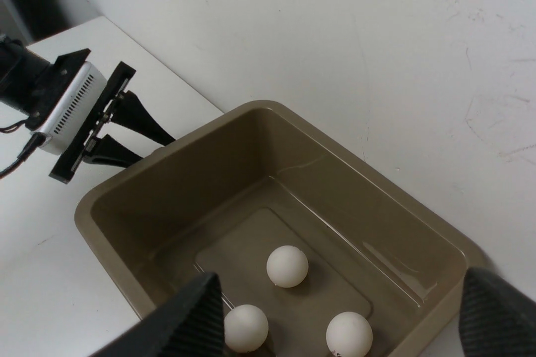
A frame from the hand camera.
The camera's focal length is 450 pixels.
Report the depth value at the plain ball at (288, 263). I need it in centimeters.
42.0 centimeters
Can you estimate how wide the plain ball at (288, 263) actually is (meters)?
0.040 meters
